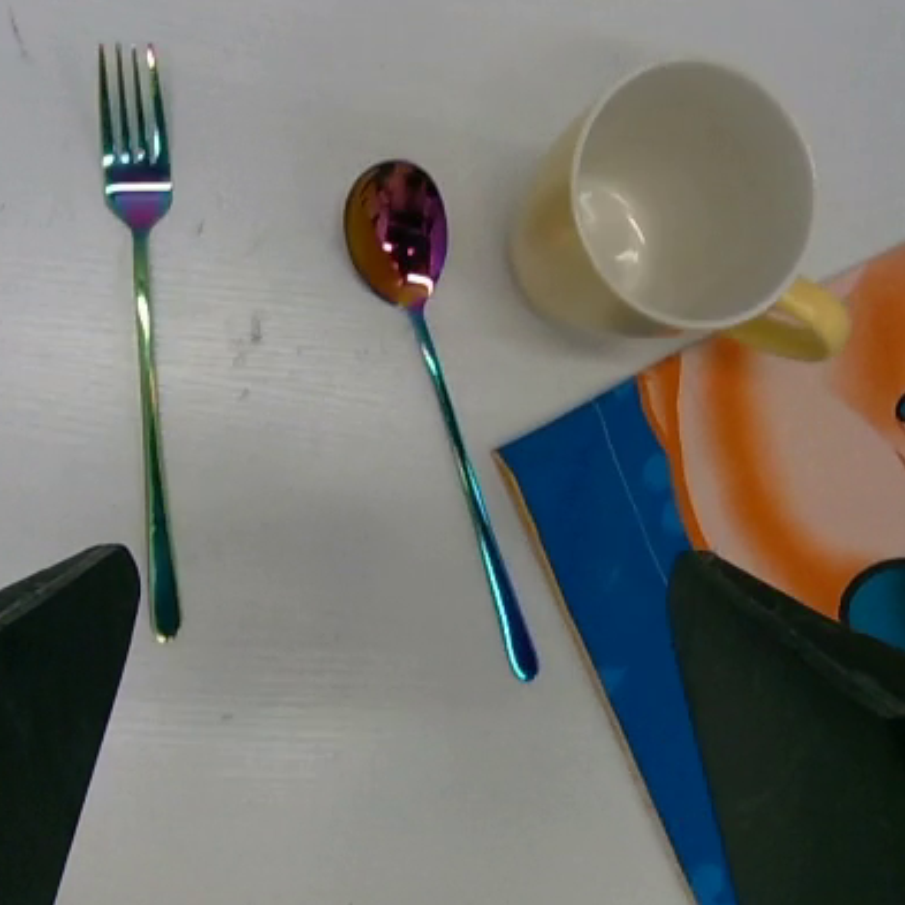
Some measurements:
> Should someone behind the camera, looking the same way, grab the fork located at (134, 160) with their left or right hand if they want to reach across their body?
right
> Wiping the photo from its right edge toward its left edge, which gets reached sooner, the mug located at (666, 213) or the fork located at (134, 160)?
the mug
